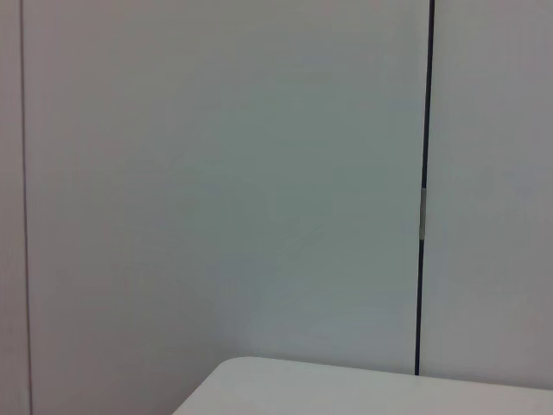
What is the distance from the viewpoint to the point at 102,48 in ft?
1.749

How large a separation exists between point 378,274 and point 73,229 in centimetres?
32.2

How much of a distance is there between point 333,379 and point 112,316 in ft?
0.797

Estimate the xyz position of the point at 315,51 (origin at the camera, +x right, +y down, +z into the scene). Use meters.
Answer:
(0.040, -0.142, 0.475)

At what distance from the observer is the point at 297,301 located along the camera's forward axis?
0.504 meters

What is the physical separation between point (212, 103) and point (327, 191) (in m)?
0.139

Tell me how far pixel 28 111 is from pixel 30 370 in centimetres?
28.7

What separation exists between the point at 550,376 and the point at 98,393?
448 mm

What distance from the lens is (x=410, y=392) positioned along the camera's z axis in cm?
45.5

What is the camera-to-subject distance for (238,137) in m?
0.503

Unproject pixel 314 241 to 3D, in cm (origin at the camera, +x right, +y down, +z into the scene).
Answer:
(4.1, 3.0, 49.4)

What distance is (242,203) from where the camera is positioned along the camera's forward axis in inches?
20.03

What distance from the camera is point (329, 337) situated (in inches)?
19.70

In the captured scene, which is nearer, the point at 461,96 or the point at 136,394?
the point at 461,96

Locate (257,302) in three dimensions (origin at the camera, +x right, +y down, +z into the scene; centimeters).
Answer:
(-1.3, 9.1, 51.6)

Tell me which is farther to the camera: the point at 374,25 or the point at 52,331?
the point at 52,331

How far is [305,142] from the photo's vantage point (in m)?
0.486

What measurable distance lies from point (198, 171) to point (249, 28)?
142 mm

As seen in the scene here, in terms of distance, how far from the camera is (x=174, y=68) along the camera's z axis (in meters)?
0.514

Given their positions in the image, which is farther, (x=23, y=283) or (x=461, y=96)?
(x=23, y=283)

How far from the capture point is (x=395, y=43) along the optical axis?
0.456 m
